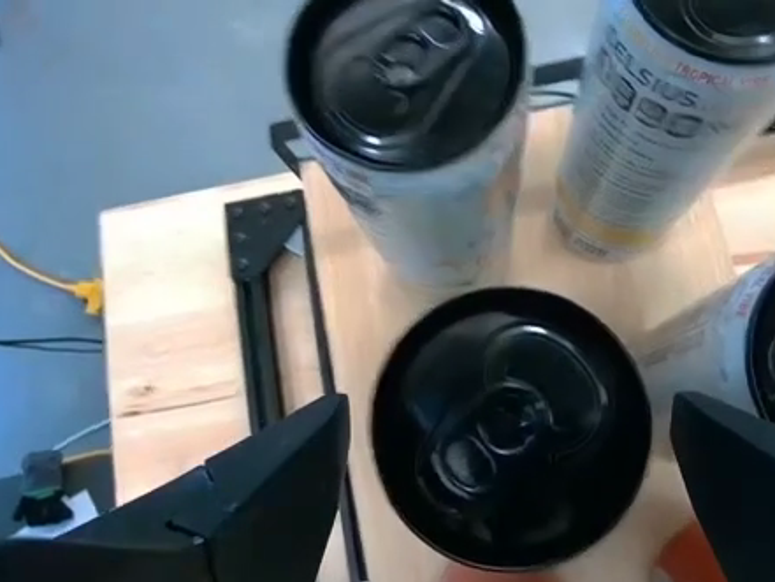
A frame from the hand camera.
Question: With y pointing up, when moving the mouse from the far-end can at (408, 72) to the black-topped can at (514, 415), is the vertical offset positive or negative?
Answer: Negative.

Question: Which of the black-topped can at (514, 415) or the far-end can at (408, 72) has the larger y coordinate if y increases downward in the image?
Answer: The black-topped can.

